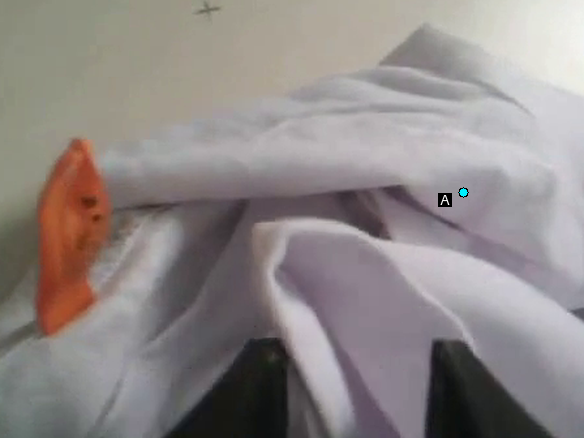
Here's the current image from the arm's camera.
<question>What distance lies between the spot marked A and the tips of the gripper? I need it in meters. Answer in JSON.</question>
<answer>{"result_m": 0.081}</answer>
